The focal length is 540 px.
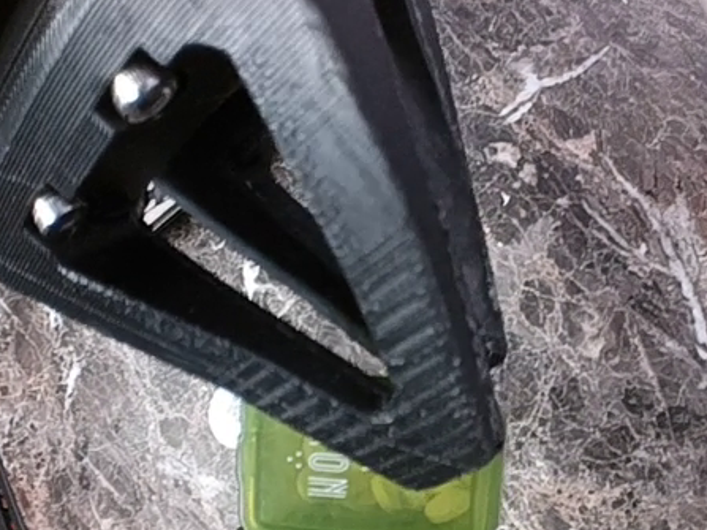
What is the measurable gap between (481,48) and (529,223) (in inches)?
3.93

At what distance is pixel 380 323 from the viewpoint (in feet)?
0.20

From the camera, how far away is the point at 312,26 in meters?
0.04

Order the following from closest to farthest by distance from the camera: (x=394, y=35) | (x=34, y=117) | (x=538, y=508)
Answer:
1. (x=34, y=117)
2. (x=394, y=35)
3. (x=538, y=508)

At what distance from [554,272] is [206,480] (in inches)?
7.03

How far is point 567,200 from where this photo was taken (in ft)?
0.72

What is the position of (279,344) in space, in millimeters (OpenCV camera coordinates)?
(-10, 11, 72)

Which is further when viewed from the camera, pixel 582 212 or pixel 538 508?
pixel 582 212

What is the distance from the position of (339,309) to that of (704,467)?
0.17 metres

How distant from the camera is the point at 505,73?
0.815 feet

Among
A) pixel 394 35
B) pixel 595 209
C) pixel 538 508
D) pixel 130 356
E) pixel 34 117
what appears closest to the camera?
pixel 34 117

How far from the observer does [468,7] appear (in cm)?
26.8

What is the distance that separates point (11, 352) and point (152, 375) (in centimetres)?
12.2

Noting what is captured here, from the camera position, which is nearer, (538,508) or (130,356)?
(538,508)

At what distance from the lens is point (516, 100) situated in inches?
9.53

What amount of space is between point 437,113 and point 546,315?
152 millimetres

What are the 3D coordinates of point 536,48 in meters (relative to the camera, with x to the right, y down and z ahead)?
(0.091, -0.110, 0.248)

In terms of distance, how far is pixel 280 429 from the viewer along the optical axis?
0.08 metres

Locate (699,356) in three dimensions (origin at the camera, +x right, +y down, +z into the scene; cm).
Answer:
(13.7, 3.5, 18.3)

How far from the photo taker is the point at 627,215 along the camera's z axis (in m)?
0.21

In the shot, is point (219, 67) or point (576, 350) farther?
point (576, 350)

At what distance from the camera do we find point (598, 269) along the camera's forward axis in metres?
0.21

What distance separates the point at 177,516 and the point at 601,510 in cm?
18.7
